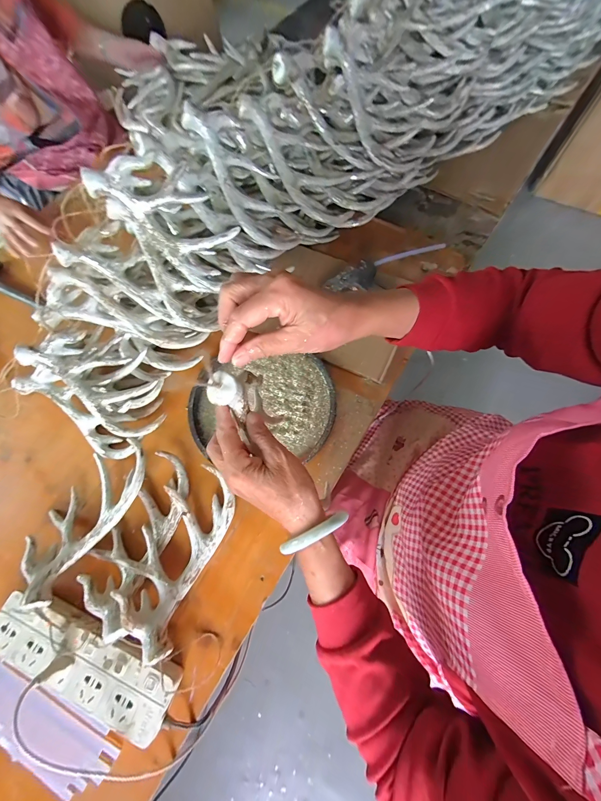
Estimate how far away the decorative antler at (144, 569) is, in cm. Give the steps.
Opposite edges: (187, 476), (103, 638)
Real size ≈ 25.9 cm
Apparent size = √((187 − 103)² + (638 − 476)²) = 182 px
Focal length ≈ 290 px
Distance from the camera = focal length × real size ÷ apparent size = 290 × 25.9 ÷ 182 = 41.3 cm
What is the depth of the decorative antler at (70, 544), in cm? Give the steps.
Opposite edges: (141, 449), (21, 599)
Real size ≈ 27.8 cm
Apparent size = √((141 − 21)² + (599 − 449)²) = 192 px
Distance from the camera = focal length × real size ÷ apparent size = 290 × 27.8 ÷ 192 = 42.0 cm
